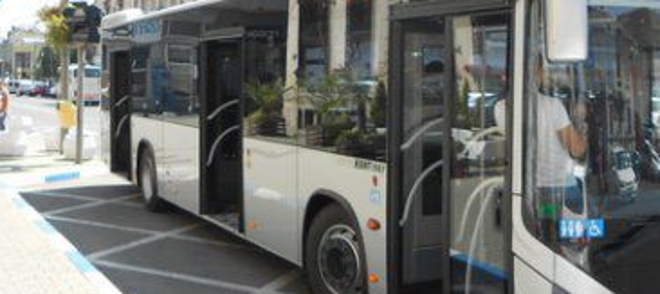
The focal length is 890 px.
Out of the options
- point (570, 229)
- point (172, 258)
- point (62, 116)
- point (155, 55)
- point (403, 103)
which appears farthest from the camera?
point (62, 116)

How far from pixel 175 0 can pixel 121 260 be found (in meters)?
62.7

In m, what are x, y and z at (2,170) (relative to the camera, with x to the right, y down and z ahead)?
(-5.78, 0.41, 15.77)

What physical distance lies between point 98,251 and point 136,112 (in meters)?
3.31

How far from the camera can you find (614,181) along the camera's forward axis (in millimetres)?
4301

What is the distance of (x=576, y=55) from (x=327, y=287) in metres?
3.31

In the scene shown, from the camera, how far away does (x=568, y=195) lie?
424cm

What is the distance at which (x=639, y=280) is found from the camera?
4.31 meters

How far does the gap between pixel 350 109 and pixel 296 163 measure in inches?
38.1

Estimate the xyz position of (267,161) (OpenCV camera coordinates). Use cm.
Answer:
(-53, 12, 755)

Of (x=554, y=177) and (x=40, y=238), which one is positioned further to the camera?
(x=40, y=238)

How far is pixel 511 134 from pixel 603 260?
0.76 metres

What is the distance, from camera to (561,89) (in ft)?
13.9

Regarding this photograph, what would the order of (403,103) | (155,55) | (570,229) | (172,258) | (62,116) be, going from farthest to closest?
1. (62,116)
2. (155,55)
3. (172,258)
4. (403,103)
5. (570,229)

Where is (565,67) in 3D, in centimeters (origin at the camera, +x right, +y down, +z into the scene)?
(112, -38, 423)

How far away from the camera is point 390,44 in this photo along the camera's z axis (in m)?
5.68

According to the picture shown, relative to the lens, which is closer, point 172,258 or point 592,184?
point 592,184

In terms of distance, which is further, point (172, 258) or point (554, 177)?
point (172, 258)

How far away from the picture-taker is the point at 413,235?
18.6ft

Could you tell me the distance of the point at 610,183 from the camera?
4290 millimetres

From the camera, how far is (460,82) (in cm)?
504

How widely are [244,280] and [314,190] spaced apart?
5.17ft

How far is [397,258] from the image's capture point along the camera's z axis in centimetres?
567
